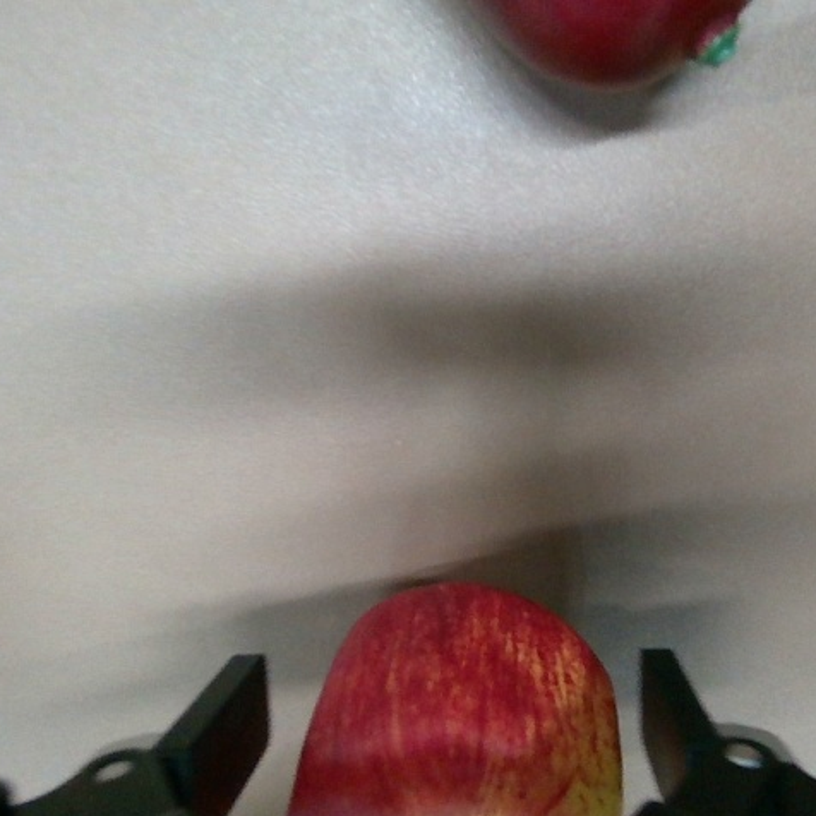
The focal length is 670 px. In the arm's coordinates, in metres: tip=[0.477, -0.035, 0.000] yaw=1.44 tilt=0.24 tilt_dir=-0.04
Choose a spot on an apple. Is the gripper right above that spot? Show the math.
Apple: pixel (462, 712)
Where the gripper would land: (458, 646)
Error right in the picture ~ 0.004 m
Error up in the picture ~ 0.025 m (as if seen from straight overhead; perspective puts the point's pixel below the landing spot)
Picture right, in the arm's axes = (cos(yaw), sin(yaw)) = (cos(1.44), sin(1.44)) = (0.130, 0.991)
Picture up, in the arm's axes = (-sin(yaw), cos(yaw)) = (-0.991, 0.130)
Move = error right * picture right + error up * picture up = 0.004 * (0.130, 0.991) + 0.025 * (-0.991, 0.130) = (-0.024, 0.007) m
New position = tip + move = (0.477, -0.035) + (-0.024, 0.007) = (0.453, -0.028) m
Length of the move = sqrt((-0.024)**2 + 0.007**2) = 0.025 m
Lined up (within 0.02 m)? 0.025 >= 0.02, so no
